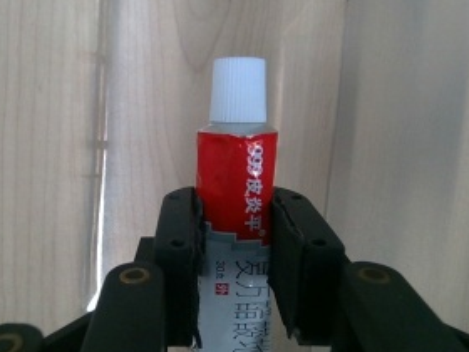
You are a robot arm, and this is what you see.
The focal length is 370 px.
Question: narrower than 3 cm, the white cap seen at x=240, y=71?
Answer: yes

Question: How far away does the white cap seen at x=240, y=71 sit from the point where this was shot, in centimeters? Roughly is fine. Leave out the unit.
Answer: 10

